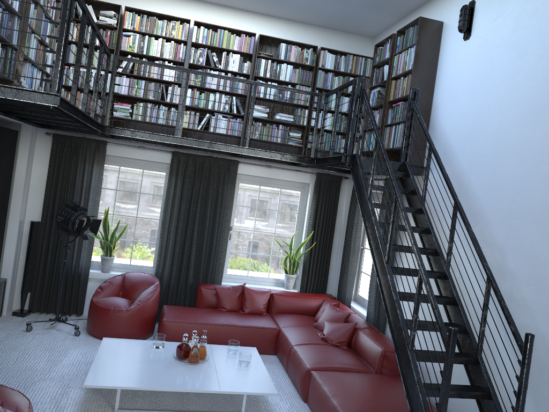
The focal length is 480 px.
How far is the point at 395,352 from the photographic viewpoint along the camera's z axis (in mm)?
3591

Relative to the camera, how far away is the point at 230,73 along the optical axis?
662cm

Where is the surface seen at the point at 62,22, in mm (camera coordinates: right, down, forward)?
(-1504, -1166, 3378)

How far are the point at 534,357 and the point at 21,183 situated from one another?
5844 millimetres

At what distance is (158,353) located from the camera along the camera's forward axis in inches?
190

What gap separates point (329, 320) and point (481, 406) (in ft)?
8.43

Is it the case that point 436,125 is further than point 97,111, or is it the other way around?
point 97,111

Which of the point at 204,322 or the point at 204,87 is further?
the point at 204,87

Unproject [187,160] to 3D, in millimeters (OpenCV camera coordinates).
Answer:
(-1202, -364, 6593)

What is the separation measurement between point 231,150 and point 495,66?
10.0ft

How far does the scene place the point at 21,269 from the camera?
628cm

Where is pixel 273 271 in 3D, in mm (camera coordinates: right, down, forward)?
(-12, 1274, 7145)

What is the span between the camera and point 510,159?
3921 millimetres

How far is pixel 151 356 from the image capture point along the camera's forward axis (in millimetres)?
4729

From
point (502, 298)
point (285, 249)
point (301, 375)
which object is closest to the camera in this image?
point (502, 298)

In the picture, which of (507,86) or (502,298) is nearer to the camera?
(502,298)

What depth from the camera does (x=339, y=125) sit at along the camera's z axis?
6.86 meters

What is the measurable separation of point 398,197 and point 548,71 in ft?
4.85

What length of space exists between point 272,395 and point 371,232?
5.63 feet

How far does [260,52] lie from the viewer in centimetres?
659

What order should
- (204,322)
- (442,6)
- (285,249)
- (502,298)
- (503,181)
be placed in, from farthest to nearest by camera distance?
(285,249)
(204,322)
(442,6)
(503,181)
(502,298)

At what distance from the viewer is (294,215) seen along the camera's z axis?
7188mm

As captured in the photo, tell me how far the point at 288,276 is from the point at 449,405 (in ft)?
10.2
